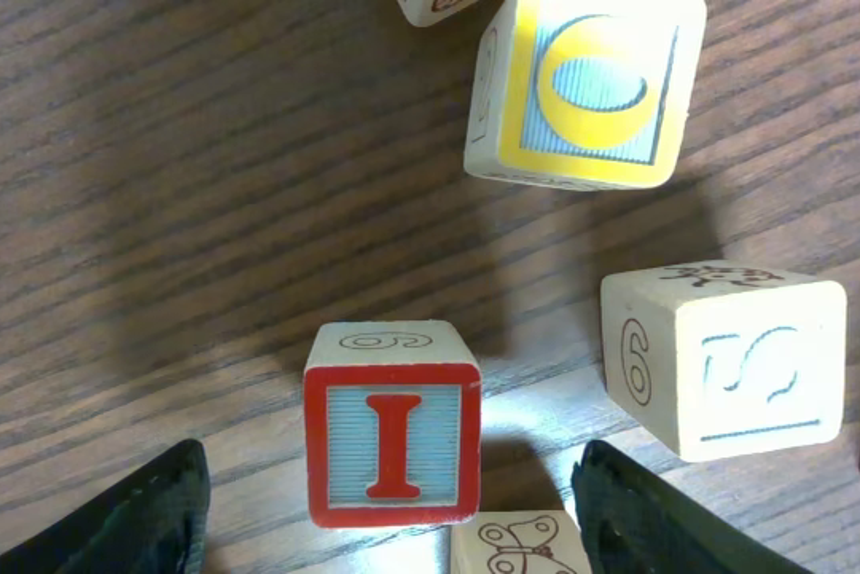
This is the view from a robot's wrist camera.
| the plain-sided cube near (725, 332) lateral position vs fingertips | Right: 5.8cm. |
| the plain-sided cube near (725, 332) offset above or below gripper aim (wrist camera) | Up: 2.7cm. |
